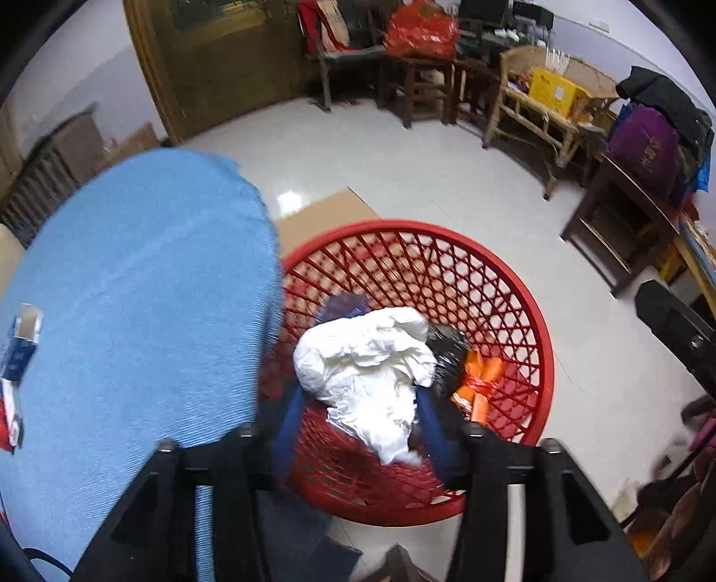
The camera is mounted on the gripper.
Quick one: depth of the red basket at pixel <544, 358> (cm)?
17.2 centimetres

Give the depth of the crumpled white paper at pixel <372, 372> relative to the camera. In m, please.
0.098 metres

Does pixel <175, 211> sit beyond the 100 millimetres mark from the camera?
Yep

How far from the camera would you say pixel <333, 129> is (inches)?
58.1 inches

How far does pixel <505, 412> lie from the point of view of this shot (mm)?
190 millimetres

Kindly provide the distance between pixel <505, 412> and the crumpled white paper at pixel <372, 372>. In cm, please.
16.1 centimetres

